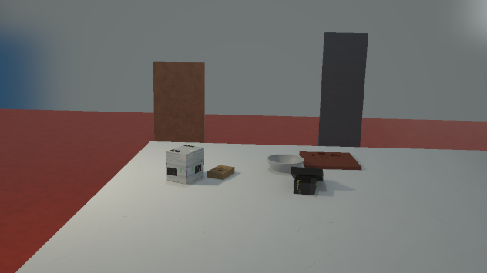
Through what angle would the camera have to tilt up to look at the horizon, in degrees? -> Approximately 12 degrees.
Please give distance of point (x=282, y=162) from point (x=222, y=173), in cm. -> Approximately 20.8 cm.
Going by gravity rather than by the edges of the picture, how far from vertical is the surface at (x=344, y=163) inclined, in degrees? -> Approximately 89 degrees.
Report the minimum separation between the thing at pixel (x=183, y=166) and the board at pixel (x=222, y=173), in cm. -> Approximately 1.2 cm.
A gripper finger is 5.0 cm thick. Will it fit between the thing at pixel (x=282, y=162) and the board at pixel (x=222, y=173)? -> Yep.
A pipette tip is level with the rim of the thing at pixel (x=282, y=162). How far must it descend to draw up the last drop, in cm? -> Approximately 2.6 cm.
